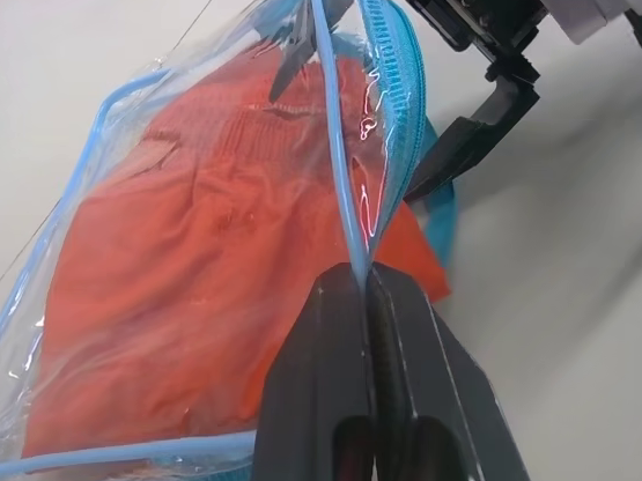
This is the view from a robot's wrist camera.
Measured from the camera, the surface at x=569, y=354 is 16.4 centimetres away.
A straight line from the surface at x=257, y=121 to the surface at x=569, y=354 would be 14.9 centimetres long.
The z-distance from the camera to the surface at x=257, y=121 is 18.6 centimetres.
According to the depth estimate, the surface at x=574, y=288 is 17.7 centimetres from the camera.
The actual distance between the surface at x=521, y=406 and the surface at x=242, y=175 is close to 13.4 centimetres.
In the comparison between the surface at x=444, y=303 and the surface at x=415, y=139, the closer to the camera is the surface at x=415, y=139.
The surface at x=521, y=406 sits 15.9 centimetres from the camera.
